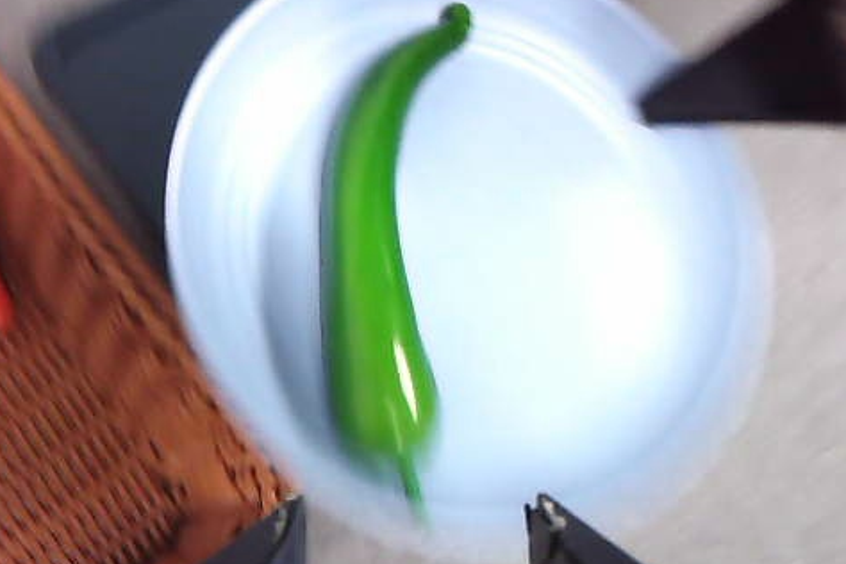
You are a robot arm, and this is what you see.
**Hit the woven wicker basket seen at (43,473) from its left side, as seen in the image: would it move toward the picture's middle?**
yes

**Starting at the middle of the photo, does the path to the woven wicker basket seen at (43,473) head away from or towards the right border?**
away from

